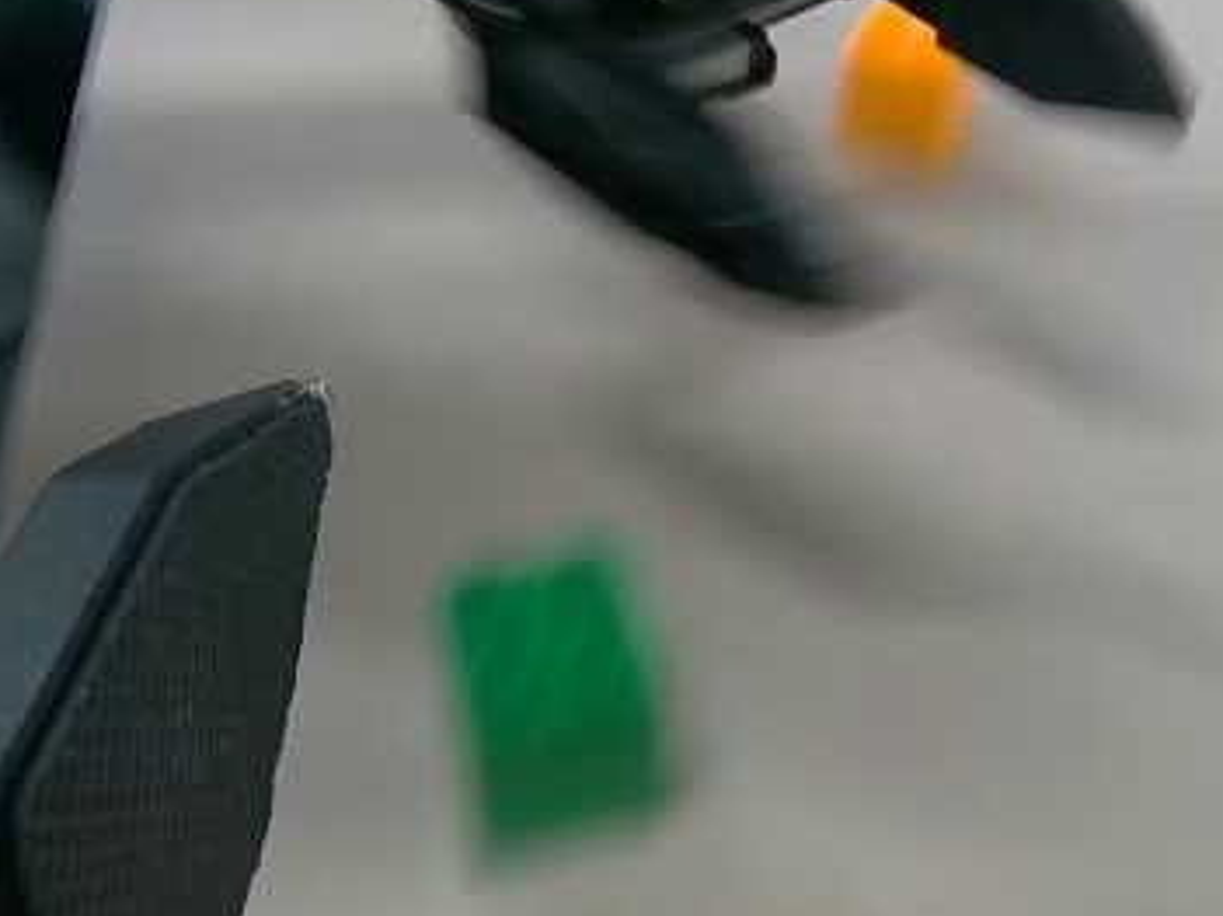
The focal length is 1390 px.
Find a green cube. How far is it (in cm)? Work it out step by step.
Pixel: (548, 646)
Endpoints: (462, 710), (657, 677)
Size in pixels = √((657 − 462)² + (710 − 677)²) = 198 px
True size ≈ 2.7 cm
Distance from the camera = focal length × true size / size in pixels = 1390 × 2.7 / 198 = 19.0 cm
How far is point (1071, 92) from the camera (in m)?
0.259
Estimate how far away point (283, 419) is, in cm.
9.5
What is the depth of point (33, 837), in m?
0.058
